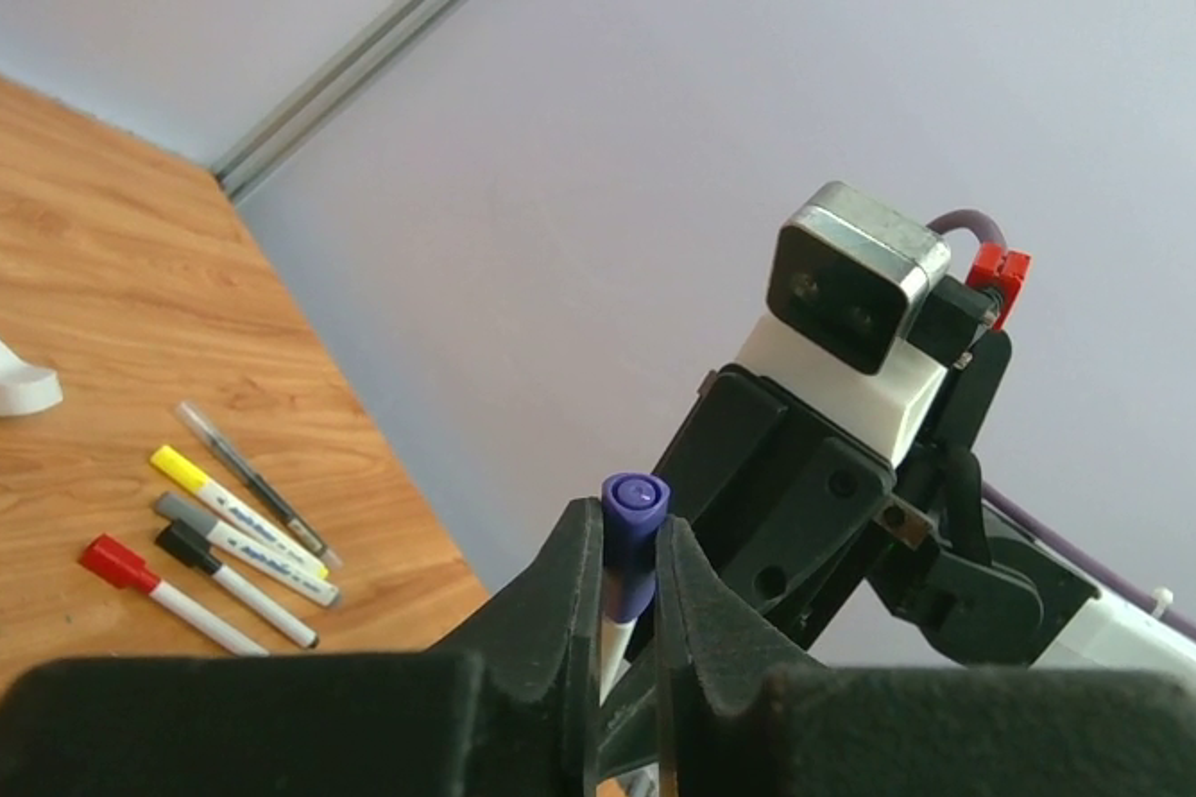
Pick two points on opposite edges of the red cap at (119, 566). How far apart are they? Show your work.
Actual size ≈ 3.4 cm
Endpoints: (88, 545), (153, 589)
Size in the image = √((153 - 88)² + (589 - 545)²) = 78 px
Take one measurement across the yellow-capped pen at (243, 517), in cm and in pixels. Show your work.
Actual size ≈ 11.9 cm
Endpoints: (156, 452), (324, 578)
Size in the image = √((324 - 156)² + (578 - 452)²) = 210 px
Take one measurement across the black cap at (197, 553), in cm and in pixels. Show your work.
Actual size ≈ 3.3 cm
Endpoints: (164, 528), (217, 568)
Size in the image = √((217 - 164)² + (568 - 528)²) = 66 px
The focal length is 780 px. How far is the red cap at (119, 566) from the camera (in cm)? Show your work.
Distance from the camera = focal length · actual size / size in the image = 780 · 3.4 / 78 = 34.0 cm
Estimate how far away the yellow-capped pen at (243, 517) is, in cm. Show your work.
Distance from the camera = focal length · actual size / size in the image = 780 · 11.9 / 210 = 44.2 cm
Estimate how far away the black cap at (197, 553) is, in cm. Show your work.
Distance from the camera = focal length · actual size / size in the image = 780 · 3.3 / 66 = 39.0 cm
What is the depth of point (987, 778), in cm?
3.1
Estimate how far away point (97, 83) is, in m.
0.618
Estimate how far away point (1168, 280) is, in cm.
64.1
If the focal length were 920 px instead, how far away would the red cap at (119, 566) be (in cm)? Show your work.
Distance from the camera = focal length · actual size / size in the image = 920 · 3.4 / 78 = 40.1 cm
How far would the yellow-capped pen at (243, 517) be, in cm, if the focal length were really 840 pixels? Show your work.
Distance from the camera = focal length · actual size / size in the image = 840 · 11.9 / 210 = 47.6 cm
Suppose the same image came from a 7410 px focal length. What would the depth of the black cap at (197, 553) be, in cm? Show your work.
Distance from the camera = focal length · actual size / size in the image = 7410 · 3.3 / 66 = 370.5 cm
